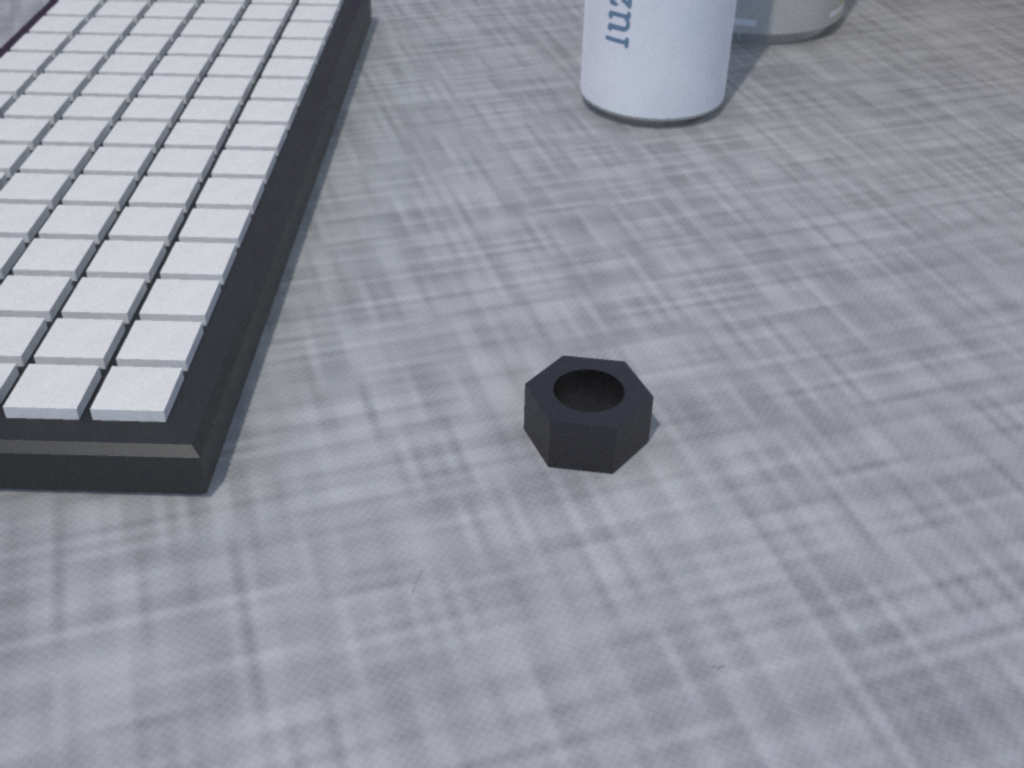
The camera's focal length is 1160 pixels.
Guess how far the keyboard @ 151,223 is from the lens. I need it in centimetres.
31.9 centimeters
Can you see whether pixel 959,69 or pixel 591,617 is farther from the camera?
Pixel 959,69
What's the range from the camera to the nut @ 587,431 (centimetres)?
25.7 centimeters
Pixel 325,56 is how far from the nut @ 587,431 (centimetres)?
23.2 centimeters
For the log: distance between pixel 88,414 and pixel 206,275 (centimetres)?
5.7 centimeters
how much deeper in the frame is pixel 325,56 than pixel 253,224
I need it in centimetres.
10.3 centimeters
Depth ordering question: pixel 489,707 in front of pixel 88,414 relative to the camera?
Yep
